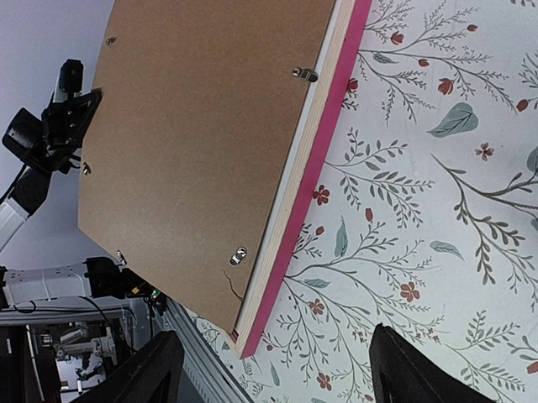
What two moves in the plane normal to the approach direction would put the TCP in line with the backing @ x=202, y=126? A rough figure will do. Say it as you would aloud.
Left three inches, up two inches
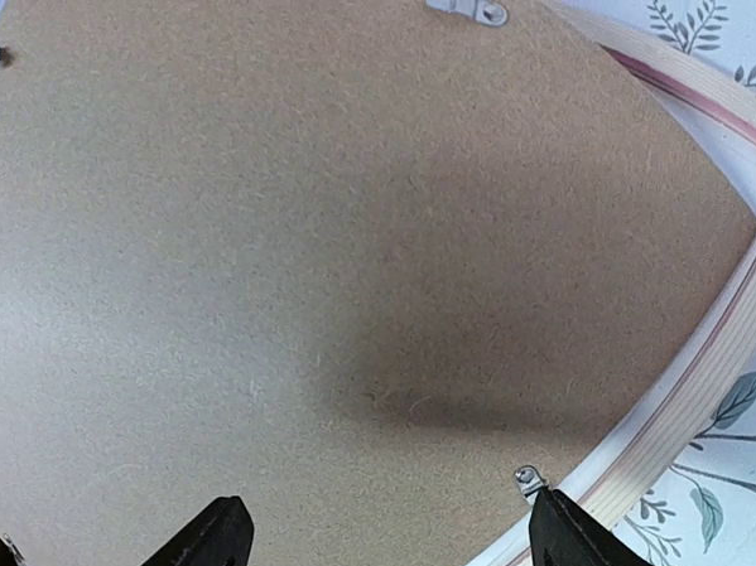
What two moves in the plane normal to the approach direction would put the TCP in line with the board @ x=292, y=227? A rough figure will do. Say it as you would aloud.
Left one inch, up two inches
